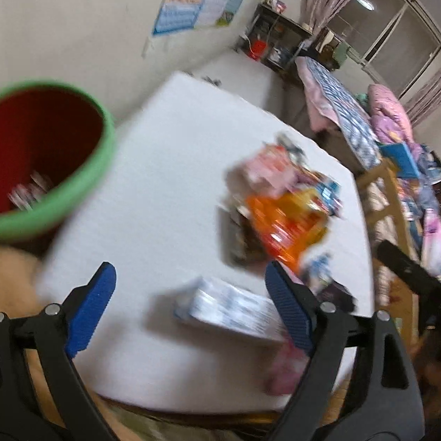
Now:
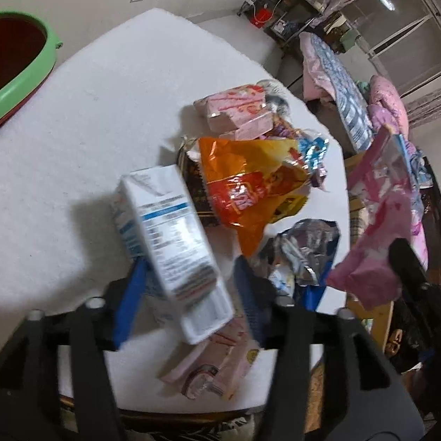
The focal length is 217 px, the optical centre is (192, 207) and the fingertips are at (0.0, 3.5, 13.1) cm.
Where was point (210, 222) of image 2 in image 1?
[262, 257]
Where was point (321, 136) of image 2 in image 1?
[334, 181]
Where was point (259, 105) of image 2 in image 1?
[283, 161]
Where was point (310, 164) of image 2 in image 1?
[329, 205]
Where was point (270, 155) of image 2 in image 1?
[299, 204]
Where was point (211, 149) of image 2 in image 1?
[256, 206]
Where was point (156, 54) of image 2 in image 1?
[193, 125]
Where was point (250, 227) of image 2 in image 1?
[289, 257]
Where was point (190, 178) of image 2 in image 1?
[245, 229]
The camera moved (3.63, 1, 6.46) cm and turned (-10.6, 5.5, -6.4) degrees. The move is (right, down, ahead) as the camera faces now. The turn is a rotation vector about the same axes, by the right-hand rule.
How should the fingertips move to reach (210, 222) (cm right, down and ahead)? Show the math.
Match in image 1: (262, 257)
Lens distortion: too large to triangulate
Depth by eye ≈ 18.0 cm
Right of the camera = (x − centre x) × depth ÷ focal length = (210 − 192) × 18.0 ÷ 217 = 1.5 cm
Down from the camera = (y − centre y) × depth ÷ focal length = (222 − 207) × 18.0 ÷ 217 = 1.2 cm
Offset = (right, down, depth) − fingertips = (1.5, 1.2, 18.0) − (0.0, 3.5, 13.1) = (1.5, -2.3, 4.9) cm
Would closing now pinch that exact spot? no
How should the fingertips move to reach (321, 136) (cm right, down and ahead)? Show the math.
Match in image 1: (334, 181)
Lens distortion: too large to triangulate
Depth by eye ≈ 18.7 cm
Right of the camera ≈ 13.4 cm
Down from the camera ≈ -7.3 cm
Offset = (right, down, depth) − fingertips = (13.4, -7.3, 18.7) − (0.0, 3.5, 13.1) = (13.4, -10.8, 5.6) cm
Would closing now pinch that exact spot? no
